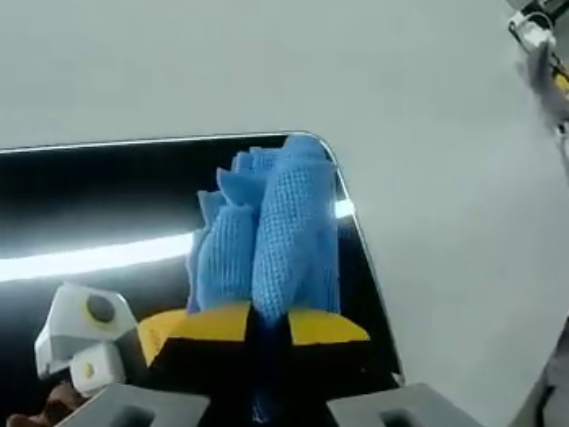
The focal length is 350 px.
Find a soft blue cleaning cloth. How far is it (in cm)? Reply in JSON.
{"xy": [266, 242], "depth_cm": 12.2}
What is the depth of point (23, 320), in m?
0.093
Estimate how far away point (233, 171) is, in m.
0.149
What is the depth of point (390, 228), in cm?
19.3
